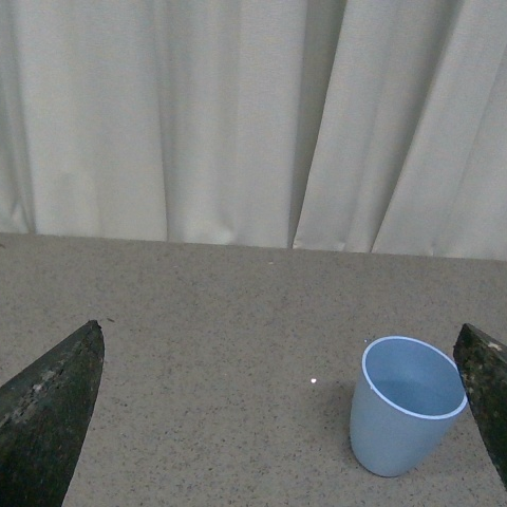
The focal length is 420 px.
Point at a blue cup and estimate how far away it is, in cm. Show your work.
Pixel: (410, 398)
Edge pixels: (391, 476), (423, 342)
Span in pixels = √((423 − 391)² + (476 − 342)²) = 138 px
Actual span ≈ 11.5 cm
Distance from the camera = focal length × actual span ÷ span in pixels = 420 × 11.5 ÷ 138 = 35.0 cm
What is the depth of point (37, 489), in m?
0.074
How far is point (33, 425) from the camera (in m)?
0.071
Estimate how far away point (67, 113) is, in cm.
55.5
